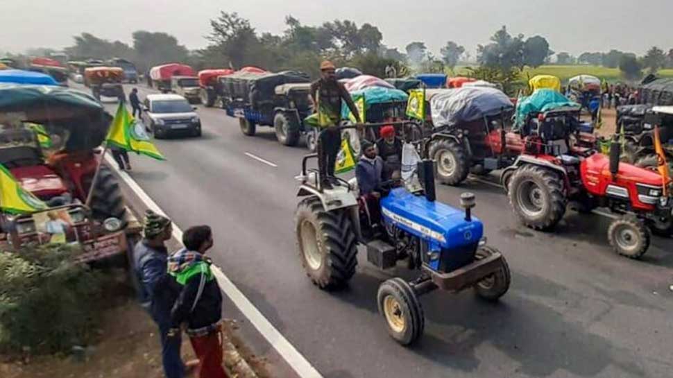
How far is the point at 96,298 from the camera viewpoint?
4.98 meters

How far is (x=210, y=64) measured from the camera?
45812mm

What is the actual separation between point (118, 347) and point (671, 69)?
7853 centimetres

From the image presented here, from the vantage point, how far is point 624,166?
7027 millimetres

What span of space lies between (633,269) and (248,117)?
14.5 metres

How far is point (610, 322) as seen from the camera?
5125mm

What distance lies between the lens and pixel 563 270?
20.9 feet

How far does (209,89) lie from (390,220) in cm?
2502

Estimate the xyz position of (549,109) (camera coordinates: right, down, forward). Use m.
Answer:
(3.89, -1.46, 8.39)

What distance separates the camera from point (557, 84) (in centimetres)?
1853

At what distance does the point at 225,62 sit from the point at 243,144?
29.8m

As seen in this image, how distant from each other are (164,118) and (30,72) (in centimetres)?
801

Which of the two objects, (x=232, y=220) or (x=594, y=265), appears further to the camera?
(x=232, y=220)

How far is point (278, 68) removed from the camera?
44.6m

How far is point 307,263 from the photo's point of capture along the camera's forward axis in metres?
6.24

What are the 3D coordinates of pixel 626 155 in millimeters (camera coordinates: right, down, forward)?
(6897, -807, 10906)

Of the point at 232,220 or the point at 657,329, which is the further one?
the point at 232,220

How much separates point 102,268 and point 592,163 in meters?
7.35

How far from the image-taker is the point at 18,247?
4.79m

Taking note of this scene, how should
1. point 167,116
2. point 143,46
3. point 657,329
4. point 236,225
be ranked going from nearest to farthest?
point 657,329 < point 236,225 < point 167,116 < point 143,46

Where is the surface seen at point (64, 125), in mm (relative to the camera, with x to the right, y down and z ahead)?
(-3797, -890, 6402)

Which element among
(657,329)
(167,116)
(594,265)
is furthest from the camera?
(167,116)

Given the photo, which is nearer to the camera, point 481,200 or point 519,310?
point 519,310
